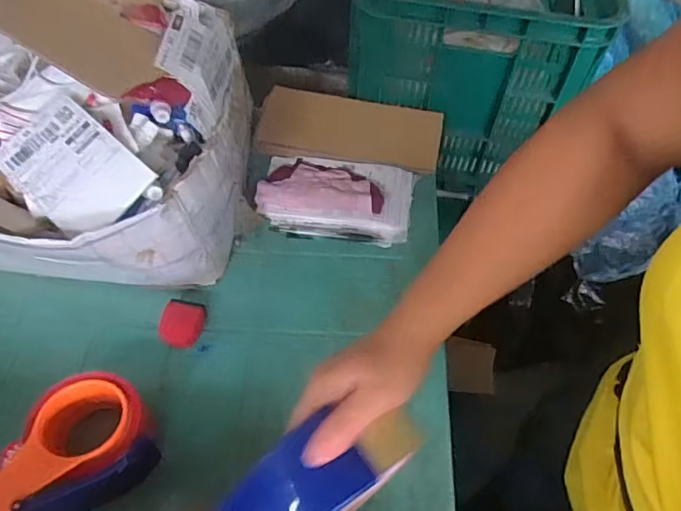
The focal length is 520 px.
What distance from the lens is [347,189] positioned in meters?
0.69

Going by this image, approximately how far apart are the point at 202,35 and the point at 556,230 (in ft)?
1.46

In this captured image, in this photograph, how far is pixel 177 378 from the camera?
0.56 meters

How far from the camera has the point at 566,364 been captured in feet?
4.45

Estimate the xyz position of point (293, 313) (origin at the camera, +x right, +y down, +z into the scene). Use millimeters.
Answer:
(-54, 69, 619)

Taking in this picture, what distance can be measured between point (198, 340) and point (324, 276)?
16.7 cm

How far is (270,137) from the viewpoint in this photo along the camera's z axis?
74.2 centimetres

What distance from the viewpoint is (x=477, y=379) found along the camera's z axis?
3.804ft

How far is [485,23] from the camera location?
2.203 ft

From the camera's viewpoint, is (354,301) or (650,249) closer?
(354,301)

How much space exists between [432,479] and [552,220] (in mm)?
290

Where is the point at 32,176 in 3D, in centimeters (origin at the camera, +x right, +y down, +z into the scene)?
(-30.9, -7.8, 54.6)

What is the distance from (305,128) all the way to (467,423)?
2.123ft

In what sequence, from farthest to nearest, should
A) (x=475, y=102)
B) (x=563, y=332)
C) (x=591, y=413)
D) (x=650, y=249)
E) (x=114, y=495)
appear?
1. (x=563, y=332)
2. (x=650, y=249)
3. (x=475, y=102)
4. (x=114, y=495)
5. (x=591, y=413)

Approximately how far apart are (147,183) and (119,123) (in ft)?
0.31

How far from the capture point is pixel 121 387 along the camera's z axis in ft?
1.66

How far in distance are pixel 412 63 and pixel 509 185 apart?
439 millimetres

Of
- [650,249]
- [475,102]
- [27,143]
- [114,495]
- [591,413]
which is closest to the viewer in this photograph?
[591,413]

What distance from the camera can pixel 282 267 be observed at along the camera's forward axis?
2.146 feet

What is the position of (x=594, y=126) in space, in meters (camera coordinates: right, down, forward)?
(0.159, -0.081, 0.323)

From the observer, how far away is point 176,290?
2.030ft

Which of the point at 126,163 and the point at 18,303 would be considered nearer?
the point at 126,163

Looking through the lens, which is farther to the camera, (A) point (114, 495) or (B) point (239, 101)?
(B) point (239, 101)
